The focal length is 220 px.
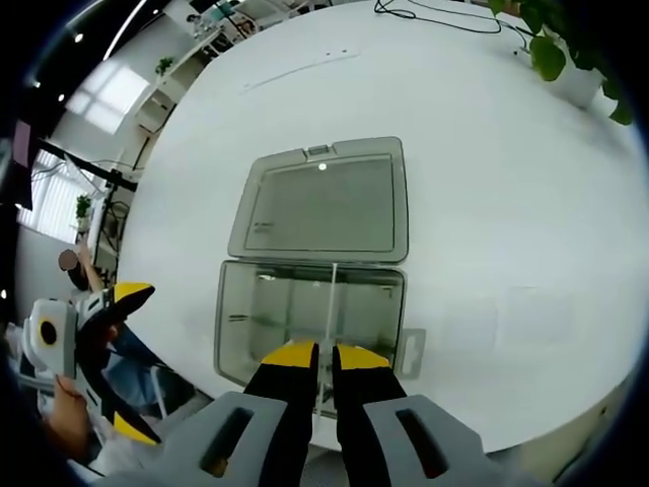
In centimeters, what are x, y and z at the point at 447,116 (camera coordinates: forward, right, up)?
(18.4, 14.2, 15.4)

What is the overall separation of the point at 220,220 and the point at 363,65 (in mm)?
331

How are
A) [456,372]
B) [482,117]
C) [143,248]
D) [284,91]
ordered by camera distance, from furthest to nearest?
1. [143,248]
2. [284,91]
3. [482,117]
4. [456,372]

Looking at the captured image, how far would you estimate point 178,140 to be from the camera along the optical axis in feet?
1.406

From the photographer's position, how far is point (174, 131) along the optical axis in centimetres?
47.4

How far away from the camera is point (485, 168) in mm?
160

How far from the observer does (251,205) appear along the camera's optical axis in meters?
0.213

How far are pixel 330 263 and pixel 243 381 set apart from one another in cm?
13.3

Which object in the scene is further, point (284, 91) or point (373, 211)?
point (284, 91)

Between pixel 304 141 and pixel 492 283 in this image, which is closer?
pixel 492 283

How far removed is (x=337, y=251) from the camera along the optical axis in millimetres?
167

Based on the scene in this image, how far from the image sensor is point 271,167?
220 mm

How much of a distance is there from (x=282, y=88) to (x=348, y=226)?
12.30 inches

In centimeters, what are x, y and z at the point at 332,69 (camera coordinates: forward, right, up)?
(27.1, 1.2, 30.4)

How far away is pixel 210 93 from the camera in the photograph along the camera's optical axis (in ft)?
1.462

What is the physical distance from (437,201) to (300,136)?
18.5cm

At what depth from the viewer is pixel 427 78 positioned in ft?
0.668

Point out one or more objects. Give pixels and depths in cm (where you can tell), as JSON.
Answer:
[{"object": "box", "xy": [222, 324], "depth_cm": 17.9}, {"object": "thin clear divider", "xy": [332, 300]}]
